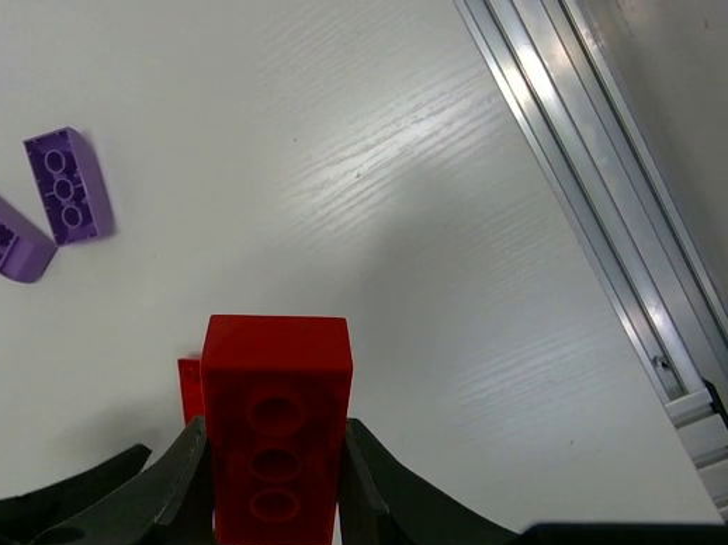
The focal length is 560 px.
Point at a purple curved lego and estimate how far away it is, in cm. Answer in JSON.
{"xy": [61, 155], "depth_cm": 31.6}
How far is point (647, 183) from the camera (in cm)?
28.2
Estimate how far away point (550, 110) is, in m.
0.277
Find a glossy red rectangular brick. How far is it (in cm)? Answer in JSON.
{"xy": [276, 372], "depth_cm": 11.8}
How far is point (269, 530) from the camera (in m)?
0.146
